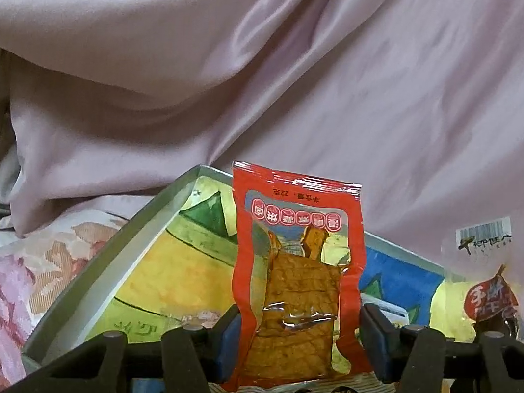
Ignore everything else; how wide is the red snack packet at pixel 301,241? 5.9 centimetres
